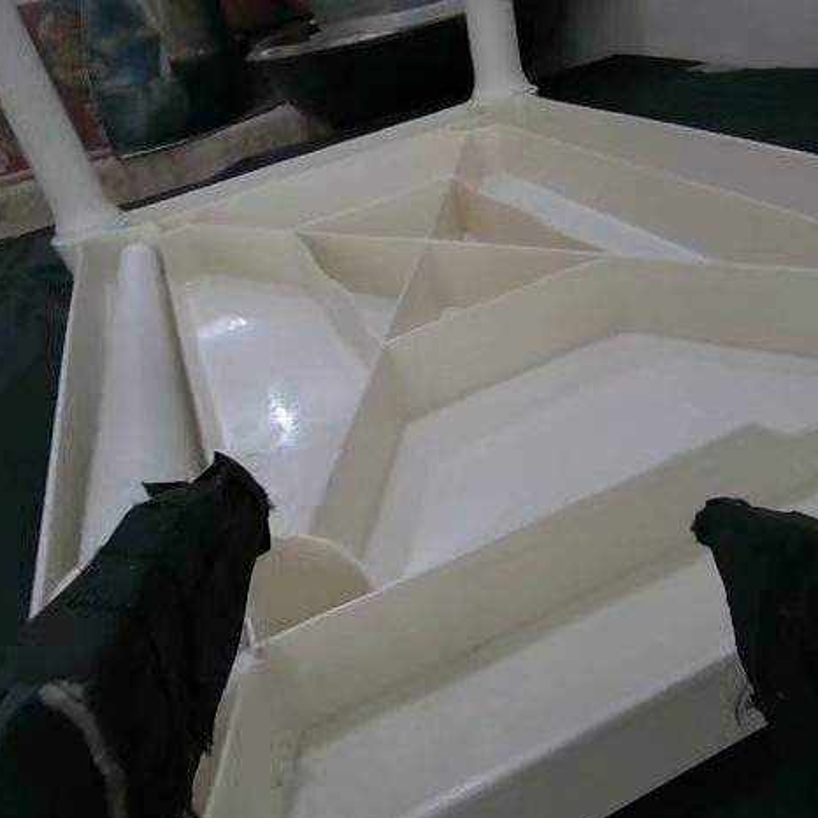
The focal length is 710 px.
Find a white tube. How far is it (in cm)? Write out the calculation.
Pixel: (27, 97)
Endpoints: (11, 122), (59, 100)
Size in pixels = √((59 − 11)² + (122 − 100)²) = 53 px
Real size ≈ 2.9 cm
Depth = focal length × real size / size in pixels = 710 × 2.9 / 53 = 38.8 cm
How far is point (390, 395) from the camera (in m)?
0.233
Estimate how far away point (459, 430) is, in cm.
23.2
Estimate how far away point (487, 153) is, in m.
0.445
